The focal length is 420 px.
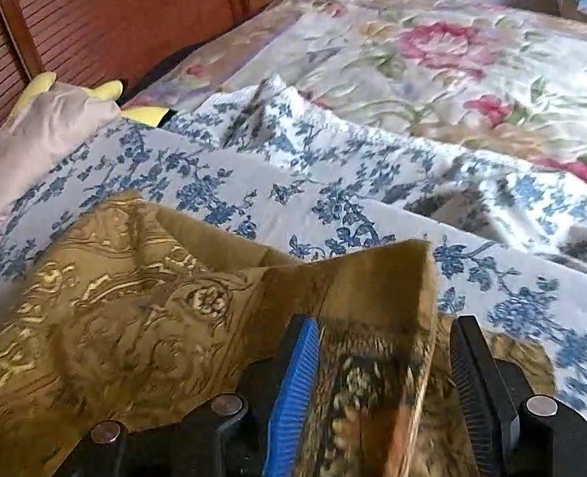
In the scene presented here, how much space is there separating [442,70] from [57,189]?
77.7 centimetres

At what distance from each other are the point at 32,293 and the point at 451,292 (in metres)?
0.221

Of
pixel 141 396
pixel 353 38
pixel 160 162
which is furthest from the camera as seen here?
pixel 353 38

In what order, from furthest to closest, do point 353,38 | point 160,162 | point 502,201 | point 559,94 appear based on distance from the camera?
1. point 353,38
2. point 559,94
3. point 502,201
4. point 160,162

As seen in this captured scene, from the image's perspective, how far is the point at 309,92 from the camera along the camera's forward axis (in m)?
0.819

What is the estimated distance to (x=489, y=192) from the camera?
1.583 ft

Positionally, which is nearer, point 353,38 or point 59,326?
point 59,326

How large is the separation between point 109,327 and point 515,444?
0.175 m

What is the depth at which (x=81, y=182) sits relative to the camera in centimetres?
32.9

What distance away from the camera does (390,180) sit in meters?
0.605

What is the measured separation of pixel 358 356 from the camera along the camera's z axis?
0.433ft

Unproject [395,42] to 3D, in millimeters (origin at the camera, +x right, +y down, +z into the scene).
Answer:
(233, -482, 922)

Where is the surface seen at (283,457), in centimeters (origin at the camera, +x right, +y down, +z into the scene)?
(-0.4, 4.4, 7.6)

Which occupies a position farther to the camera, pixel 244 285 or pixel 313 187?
pixel 313 187

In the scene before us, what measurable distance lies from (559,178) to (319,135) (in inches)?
15.65

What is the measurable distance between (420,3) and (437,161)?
751 millimetres

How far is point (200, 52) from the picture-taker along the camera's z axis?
947 mm

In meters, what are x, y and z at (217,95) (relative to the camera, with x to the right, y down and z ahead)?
(-0.166, -0.291, 0.826)

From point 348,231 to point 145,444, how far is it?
180 mm

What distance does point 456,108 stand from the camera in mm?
706

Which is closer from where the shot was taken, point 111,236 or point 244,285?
point 244,285

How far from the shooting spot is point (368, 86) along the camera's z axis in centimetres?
80.2

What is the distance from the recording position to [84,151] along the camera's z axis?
0.358 metres
